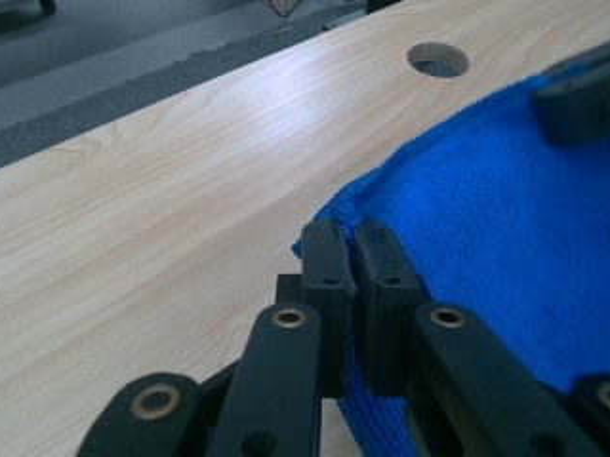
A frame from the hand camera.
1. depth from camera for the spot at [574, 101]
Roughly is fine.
5 inches
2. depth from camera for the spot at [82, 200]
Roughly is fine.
9 inches
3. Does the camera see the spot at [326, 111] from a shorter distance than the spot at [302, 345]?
No
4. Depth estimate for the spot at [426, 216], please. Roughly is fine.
5 inches
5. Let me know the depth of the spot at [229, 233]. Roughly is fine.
9 inches
